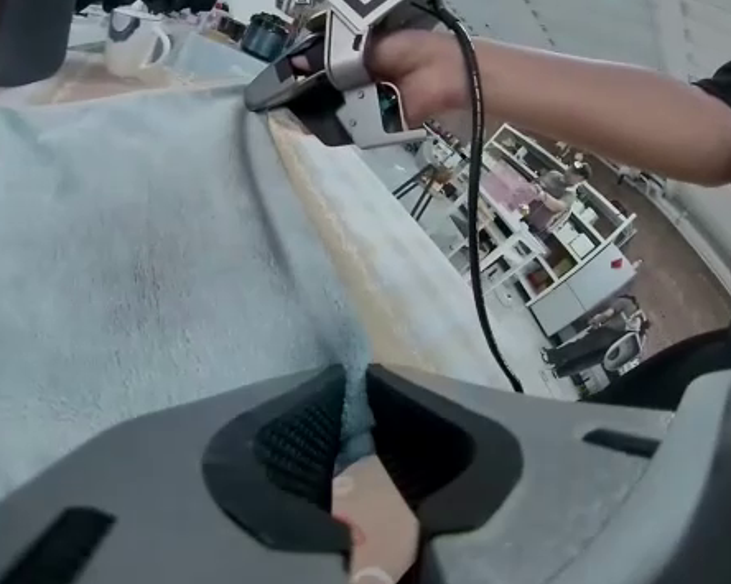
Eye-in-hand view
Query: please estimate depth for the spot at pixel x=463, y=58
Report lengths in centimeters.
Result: 12.4 centimeters
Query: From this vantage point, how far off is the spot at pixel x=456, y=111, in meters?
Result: 0.156 meters
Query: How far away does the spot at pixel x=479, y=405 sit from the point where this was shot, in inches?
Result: 3.0 inches
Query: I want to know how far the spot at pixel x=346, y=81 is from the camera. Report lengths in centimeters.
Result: 13.8 centimeters
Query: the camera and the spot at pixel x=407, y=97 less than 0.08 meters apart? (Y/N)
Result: N
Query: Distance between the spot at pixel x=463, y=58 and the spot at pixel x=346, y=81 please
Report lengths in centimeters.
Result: 8.9 centimeters
